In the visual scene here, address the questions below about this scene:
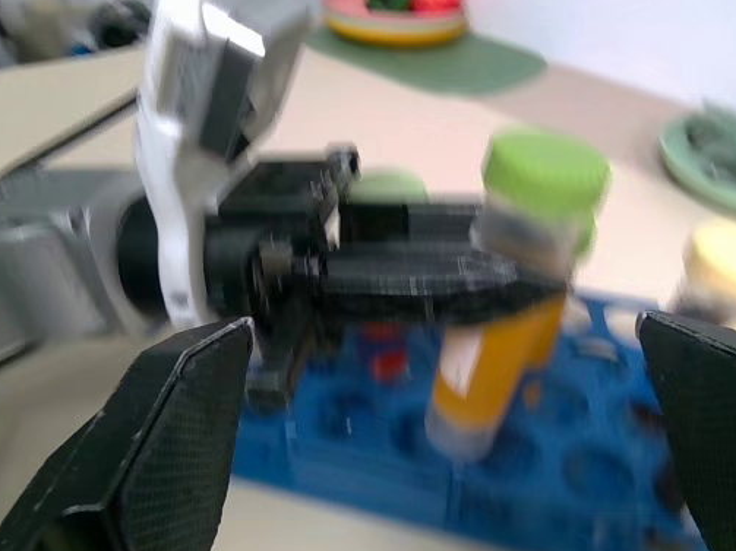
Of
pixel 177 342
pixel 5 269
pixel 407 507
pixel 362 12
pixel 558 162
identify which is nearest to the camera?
pixel 177 342

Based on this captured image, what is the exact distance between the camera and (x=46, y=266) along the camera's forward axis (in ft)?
0.592

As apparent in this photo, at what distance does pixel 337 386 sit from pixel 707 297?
0.152m

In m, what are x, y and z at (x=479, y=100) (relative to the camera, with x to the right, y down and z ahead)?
(0.122, -0.192, 0.635)

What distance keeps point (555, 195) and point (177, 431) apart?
4.35 inches

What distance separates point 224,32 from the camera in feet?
0.443

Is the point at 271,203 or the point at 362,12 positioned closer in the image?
the point at 271,203

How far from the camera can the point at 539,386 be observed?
252 millimetres

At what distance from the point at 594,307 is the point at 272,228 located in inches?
7.54

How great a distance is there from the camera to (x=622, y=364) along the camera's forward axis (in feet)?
0.861

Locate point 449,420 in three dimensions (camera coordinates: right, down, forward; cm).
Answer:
(3.0, 5.4, 21.1)

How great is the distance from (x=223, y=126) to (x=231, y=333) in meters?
0.073

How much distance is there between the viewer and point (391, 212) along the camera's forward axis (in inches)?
7.95

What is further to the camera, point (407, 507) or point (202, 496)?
point (407, 507)

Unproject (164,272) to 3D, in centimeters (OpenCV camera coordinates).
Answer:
(-5.6, -0.1, 16.2)

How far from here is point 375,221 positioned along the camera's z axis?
20.5cm

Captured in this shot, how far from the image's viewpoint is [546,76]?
0.701m

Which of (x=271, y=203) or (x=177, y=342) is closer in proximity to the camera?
(x=177, y=342)

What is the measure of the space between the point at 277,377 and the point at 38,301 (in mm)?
89

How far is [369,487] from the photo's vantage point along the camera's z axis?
9.22 inches

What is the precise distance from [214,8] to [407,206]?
0.297 ft

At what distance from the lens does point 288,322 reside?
0.168 meters

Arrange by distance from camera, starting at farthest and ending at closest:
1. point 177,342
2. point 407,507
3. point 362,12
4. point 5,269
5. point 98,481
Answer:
point 362,12 > point 407,507 > point 5,269 > point 177,342 > point 98,481
